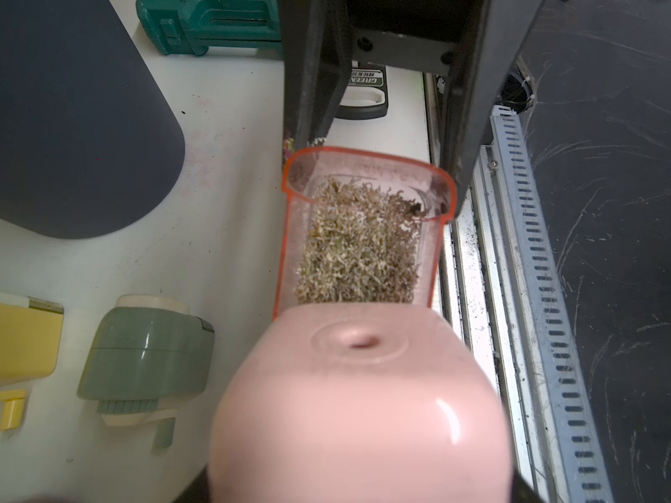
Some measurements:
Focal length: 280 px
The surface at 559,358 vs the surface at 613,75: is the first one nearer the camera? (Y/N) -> Y
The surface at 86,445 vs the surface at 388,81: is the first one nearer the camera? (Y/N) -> Y
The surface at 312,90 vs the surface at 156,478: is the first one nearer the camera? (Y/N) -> Y
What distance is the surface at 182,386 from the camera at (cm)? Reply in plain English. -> That's 22.2 centimeters.
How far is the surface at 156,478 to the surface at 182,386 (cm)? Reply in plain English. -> Just about 8.7 centimeters.
